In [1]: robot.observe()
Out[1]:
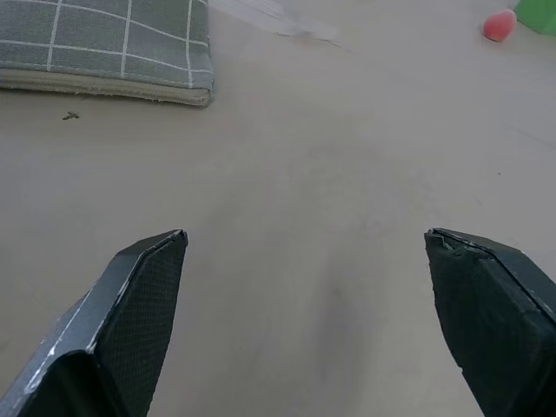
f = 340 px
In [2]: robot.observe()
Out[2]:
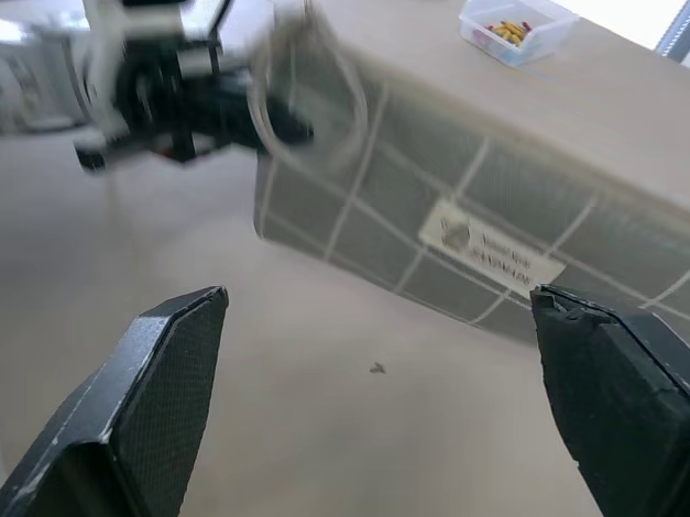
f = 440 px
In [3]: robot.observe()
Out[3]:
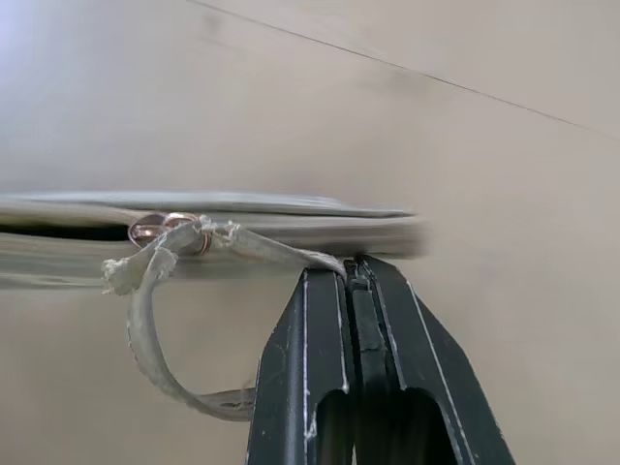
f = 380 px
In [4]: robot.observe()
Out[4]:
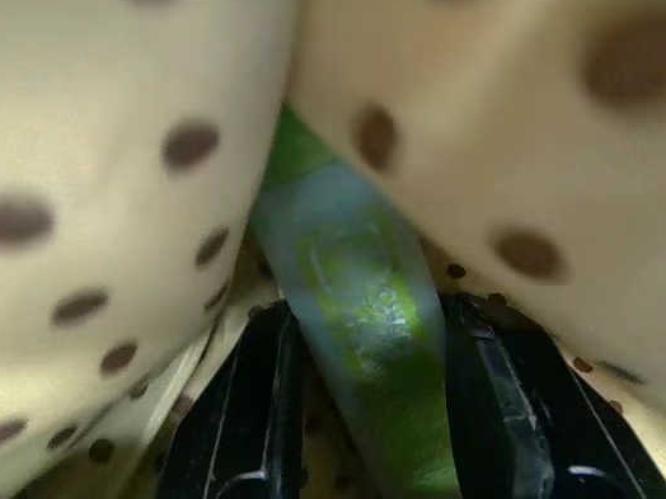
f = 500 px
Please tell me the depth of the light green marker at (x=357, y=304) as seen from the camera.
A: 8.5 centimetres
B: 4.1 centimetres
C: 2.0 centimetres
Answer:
A
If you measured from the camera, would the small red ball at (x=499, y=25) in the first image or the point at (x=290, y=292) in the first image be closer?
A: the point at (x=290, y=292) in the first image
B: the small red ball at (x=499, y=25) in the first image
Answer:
A
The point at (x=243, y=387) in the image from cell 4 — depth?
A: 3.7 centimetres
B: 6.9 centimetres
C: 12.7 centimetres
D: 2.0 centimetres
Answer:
B
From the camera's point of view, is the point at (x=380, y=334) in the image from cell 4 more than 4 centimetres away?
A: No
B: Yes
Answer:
B
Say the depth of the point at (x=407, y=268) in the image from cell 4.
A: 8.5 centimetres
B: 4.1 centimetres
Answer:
A
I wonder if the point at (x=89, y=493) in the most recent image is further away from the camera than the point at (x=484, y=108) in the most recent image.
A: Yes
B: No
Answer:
A
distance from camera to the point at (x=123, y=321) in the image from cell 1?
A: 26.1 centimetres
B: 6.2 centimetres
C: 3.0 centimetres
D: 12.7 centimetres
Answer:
B
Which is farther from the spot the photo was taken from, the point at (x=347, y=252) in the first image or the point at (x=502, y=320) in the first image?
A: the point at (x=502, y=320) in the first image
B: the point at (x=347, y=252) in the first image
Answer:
B
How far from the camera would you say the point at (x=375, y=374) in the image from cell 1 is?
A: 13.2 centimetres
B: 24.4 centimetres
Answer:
A
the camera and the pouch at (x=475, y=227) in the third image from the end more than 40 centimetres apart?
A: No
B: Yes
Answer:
A
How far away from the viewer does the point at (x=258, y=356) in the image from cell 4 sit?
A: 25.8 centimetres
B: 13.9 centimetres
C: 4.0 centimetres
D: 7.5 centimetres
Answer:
D
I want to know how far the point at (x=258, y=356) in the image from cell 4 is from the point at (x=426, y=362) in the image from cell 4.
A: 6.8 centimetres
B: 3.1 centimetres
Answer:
B
